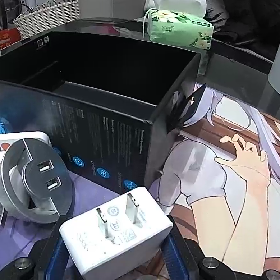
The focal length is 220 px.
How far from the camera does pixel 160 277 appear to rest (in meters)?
0.116

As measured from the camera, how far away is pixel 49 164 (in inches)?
5.57

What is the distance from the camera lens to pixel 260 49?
708mm

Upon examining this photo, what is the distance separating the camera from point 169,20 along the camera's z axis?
1.209 feet

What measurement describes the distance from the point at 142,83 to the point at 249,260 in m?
0.191

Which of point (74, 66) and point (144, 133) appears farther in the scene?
point (74, 66)

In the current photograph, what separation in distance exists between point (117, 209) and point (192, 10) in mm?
438

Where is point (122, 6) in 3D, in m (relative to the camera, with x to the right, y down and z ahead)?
(-0.058, -0.575, 0.821)

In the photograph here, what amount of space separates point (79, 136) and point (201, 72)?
0.260m

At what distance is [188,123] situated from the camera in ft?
0.741

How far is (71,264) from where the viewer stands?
0.384ft

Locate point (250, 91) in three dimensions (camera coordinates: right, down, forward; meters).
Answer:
(0.171, -0.079, 0.306)

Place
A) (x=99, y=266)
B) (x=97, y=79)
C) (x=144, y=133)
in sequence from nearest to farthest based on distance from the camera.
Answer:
1. (x=99, y=266)
2. (x=144, y=133)
3. (x=97, y=79)

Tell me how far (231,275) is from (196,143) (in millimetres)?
146

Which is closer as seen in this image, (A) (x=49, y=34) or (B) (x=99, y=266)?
(B) (x=99, y=266)

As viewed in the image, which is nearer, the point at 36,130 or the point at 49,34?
the point at 36,130

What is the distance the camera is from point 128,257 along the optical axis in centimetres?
8.4

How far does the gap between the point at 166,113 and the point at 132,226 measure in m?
0.070

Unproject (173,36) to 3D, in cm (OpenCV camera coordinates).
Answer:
(6.6, -19.7, 38.4)

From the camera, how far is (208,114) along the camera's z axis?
24.1 centimetres

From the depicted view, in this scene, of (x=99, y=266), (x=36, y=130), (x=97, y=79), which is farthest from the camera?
(x=97, y=79)

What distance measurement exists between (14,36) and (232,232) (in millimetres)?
1564

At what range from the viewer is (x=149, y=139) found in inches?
4.39
